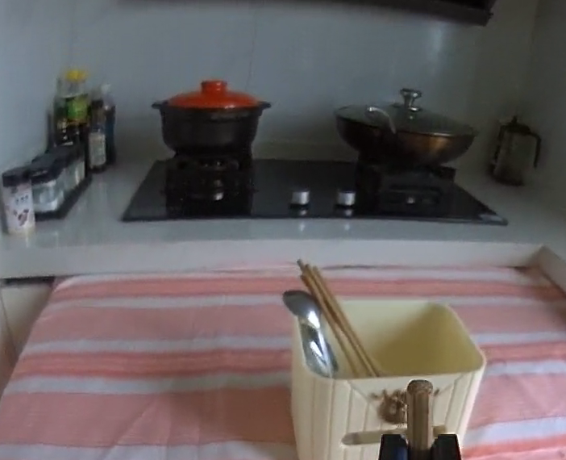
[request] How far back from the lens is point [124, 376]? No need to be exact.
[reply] about 22in
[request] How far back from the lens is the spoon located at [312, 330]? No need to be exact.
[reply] about 18in
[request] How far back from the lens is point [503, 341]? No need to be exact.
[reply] about 25in
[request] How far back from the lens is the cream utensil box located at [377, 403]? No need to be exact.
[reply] about 15in
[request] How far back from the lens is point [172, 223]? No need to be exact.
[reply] about 34in
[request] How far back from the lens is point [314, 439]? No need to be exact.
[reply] about 16in
